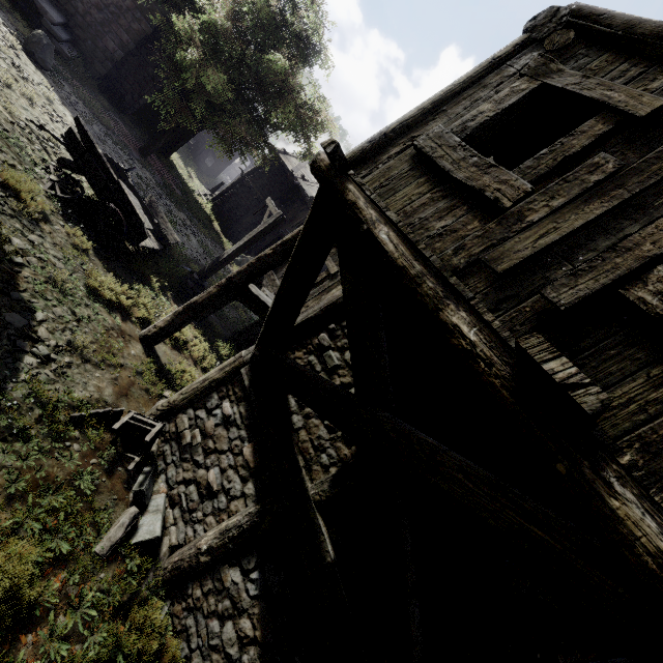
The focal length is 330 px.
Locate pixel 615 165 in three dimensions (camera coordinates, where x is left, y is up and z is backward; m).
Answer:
(-2.14, 1.25, -2.49)

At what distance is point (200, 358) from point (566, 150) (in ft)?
31.2

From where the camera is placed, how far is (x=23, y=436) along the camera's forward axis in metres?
4.05

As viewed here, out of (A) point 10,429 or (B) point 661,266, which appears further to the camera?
(A) point 10,429

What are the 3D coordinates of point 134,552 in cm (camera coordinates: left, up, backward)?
(271, -304, -455)

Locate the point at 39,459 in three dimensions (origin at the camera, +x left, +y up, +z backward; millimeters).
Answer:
(3591, -1575, -4082)

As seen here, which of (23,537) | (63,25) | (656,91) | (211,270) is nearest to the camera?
(656,91)

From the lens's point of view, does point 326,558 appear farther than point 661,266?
Yes

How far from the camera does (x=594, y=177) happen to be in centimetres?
251

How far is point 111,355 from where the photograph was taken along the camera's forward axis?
618 centimetres

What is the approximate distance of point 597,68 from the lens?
3.03 m

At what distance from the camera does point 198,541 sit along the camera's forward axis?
15.4 ft

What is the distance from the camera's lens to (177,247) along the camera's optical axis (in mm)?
12672

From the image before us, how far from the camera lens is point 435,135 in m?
3.31

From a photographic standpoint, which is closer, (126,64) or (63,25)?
(63,25)

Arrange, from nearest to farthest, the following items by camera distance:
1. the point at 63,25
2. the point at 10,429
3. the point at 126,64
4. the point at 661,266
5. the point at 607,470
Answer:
the point at 607,470, the point at 661,266, the point at 10,429, the point at 63,25, the point at 126,64

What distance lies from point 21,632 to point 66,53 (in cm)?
2229

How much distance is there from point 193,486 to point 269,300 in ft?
15.0

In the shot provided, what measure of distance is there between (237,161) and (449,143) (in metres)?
88.8

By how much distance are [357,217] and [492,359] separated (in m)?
1.85

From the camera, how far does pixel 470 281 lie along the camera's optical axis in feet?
8.32

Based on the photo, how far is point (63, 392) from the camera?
4.91 metres

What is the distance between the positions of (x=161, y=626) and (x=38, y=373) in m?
3.76
